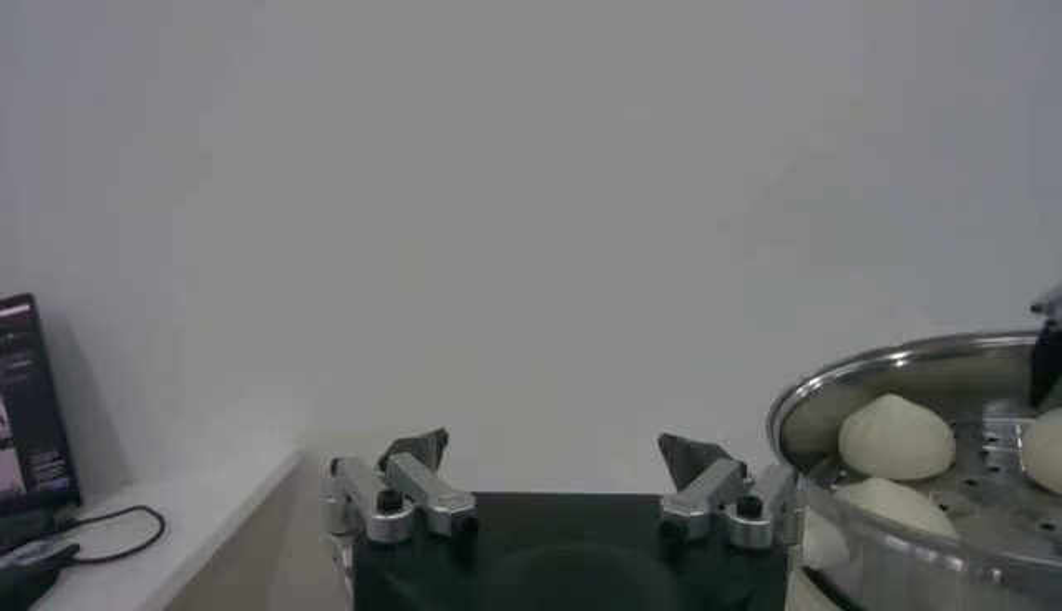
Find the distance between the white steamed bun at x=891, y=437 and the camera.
About 40.4 cm
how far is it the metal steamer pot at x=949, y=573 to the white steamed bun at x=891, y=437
About 18.1 cm
